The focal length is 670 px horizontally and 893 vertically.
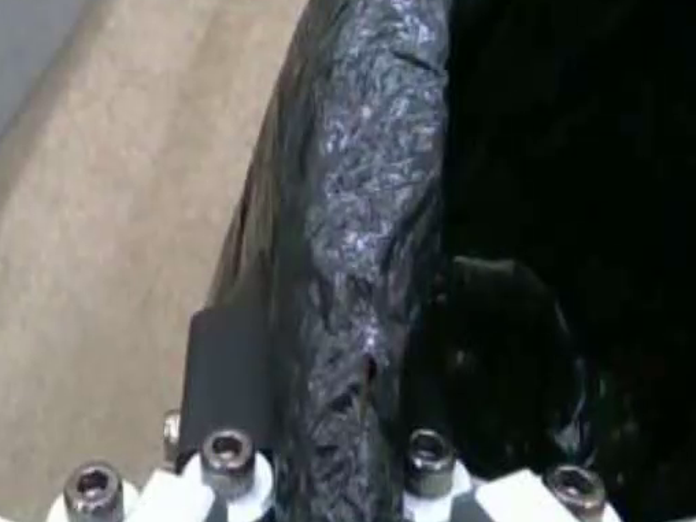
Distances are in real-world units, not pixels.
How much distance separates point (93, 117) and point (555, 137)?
473mm

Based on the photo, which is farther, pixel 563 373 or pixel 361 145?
pixel 563 373

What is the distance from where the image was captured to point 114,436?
46.5 cm

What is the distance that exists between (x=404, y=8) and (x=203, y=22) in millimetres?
582

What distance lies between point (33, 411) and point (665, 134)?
0.421 metres

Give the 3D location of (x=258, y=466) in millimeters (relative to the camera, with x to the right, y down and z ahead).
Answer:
(-13, 23, 97)

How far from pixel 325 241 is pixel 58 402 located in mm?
435

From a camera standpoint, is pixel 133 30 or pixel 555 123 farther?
pixel 133 30

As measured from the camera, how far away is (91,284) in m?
0.516

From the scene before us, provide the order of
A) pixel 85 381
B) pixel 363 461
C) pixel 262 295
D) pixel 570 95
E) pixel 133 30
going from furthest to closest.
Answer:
pixel 133 30 → pixel 85 381 → pixel 570 95 → pixel 262 295 → pixel 363 461

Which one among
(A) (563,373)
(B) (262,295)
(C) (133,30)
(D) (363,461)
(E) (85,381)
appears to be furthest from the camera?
(C) (133,30)

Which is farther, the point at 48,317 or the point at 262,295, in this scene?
the point at 48,317

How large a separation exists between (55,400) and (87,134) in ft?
0.649

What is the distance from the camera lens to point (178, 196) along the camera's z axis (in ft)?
1.845

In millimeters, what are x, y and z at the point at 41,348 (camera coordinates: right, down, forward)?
(-235, 51, 486)

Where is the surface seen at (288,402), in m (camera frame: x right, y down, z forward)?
(-0.009, 0.015, 0.095)

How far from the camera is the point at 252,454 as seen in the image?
0.310ft

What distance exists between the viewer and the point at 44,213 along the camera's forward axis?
537mm

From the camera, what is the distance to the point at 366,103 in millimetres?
107

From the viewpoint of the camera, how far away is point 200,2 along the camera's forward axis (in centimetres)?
66.9

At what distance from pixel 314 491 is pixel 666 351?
0.640ft

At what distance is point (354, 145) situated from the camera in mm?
104

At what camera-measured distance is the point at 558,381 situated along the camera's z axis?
0.258 meters
